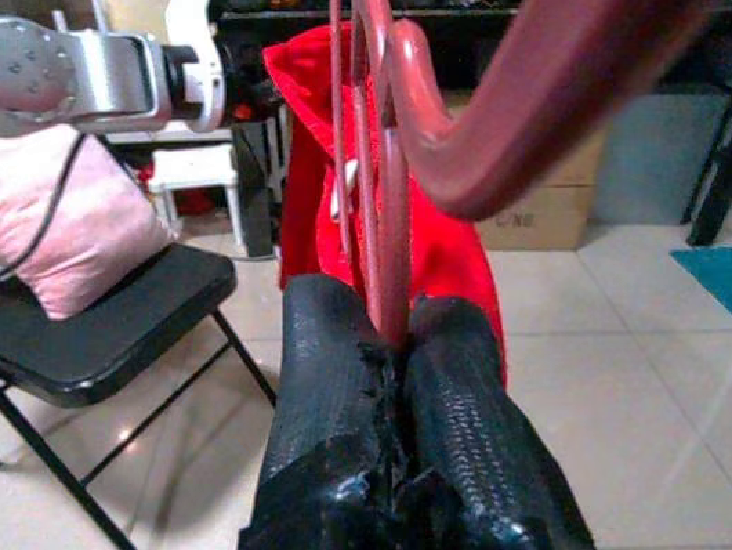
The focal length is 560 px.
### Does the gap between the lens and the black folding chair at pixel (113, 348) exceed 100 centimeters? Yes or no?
no

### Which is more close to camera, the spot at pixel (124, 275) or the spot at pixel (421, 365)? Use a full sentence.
The spot at pixel (124, 275) and the spot at pixel (421, 365) differ in depth, and the closer of them is the spot at pixel (421, 365).

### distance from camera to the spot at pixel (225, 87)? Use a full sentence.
The spot at pixel (225, 87) sits 37.1 centimeters from the camera.

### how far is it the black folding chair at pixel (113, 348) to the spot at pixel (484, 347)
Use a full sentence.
The distance of the black folding chair at pixel (113, 348) from the spot at pixel (484, 347) is about 83.9 centimeters.

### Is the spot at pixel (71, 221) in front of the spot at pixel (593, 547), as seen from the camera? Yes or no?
no

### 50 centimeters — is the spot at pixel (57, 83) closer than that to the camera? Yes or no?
yes

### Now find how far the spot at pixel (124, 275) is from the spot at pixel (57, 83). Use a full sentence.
Measured point to point, the spot at pixel (57, 83) and the spot at pixel (124, 275) are 69.4 centimeters apart.

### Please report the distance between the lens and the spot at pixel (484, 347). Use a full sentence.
The depth at the spot at pixel (484, 347) is 7.9 centimeters.

